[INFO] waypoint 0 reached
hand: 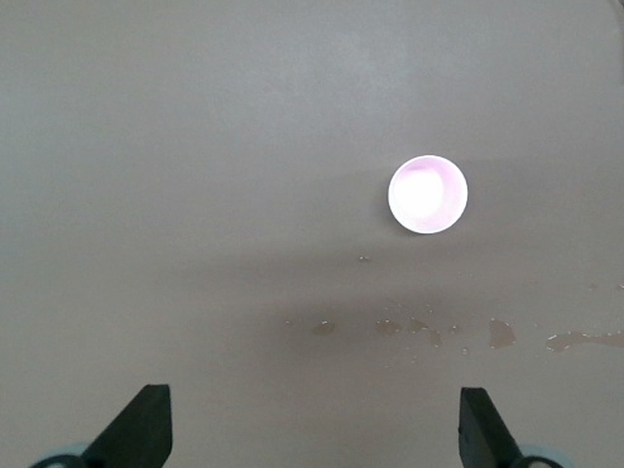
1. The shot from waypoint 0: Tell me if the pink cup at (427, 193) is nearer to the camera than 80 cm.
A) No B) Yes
B)
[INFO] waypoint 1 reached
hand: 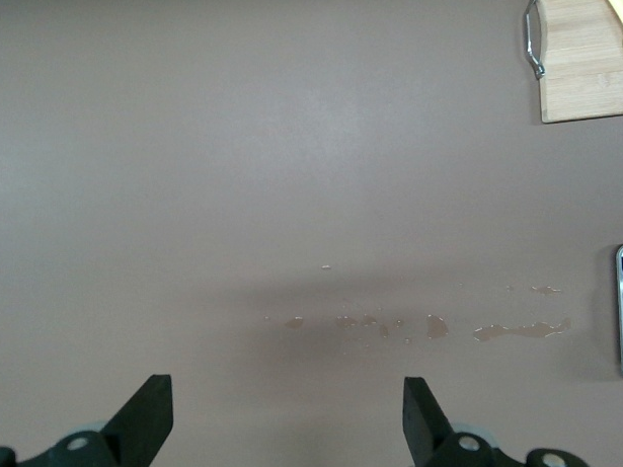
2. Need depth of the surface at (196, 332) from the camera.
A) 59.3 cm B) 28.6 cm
A)
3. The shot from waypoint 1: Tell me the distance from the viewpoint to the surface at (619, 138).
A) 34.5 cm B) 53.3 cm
B)
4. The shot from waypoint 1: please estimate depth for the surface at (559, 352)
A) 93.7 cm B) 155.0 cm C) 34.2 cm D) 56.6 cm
D)
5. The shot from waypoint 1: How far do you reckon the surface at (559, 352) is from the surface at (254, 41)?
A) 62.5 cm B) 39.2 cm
A)
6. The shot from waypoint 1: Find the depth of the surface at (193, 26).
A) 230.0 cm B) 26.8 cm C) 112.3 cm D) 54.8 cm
D)
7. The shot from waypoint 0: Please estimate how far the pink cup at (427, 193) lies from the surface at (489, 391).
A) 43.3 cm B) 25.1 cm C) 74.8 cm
B)
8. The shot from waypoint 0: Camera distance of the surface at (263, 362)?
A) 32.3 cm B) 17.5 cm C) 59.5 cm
C)
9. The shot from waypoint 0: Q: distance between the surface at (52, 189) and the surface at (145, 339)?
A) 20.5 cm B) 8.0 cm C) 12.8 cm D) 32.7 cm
A)
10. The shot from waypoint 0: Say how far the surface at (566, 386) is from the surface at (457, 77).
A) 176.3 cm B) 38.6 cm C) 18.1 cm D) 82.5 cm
B)
